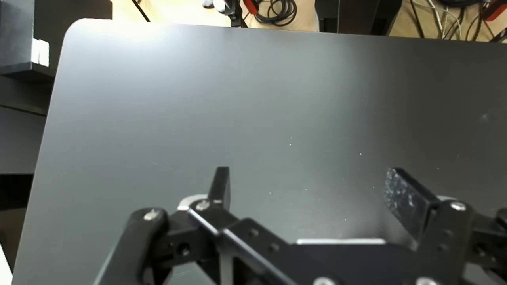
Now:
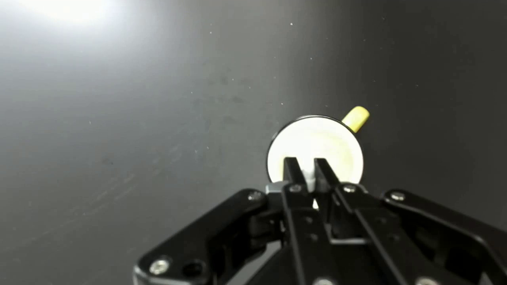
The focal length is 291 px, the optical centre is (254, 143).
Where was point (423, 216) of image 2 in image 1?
on the gripper
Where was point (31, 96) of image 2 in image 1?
[129, 164]
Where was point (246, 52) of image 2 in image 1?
[320, 169]
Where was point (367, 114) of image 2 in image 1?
hidden
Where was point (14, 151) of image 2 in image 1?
[112, 208]
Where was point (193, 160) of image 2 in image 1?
hidden
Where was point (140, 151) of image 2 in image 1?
hidden
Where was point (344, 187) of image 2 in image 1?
on the gripper
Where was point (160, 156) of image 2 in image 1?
hidden
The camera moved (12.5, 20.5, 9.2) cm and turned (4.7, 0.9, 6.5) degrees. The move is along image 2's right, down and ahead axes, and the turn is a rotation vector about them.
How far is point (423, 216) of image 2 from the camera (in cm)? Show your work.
Match in image 1: it moves with the camera, so can't triangulate
Depth by eye ≈ 10.9 cm
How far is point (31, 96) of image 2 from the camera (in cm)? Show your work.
Match in image 1: (129, 164)
Lens distortion: small
Corrected for the turn = (129, 164) rotated by (-4.7, -0.9, -6.5) degrees = (127, 203)
Parallax in y = 203 − 96 = 107 px
Pixels from centre = 203 − 143 = 60 px
Depth = (focal length × move down − pixels from centre × move ahead) / parallax = (291 × 20.5 − 60 × 9.2) / 107 = (5965.5 − 552) / 107 = 5413.5 / 107 = 50.6 cm
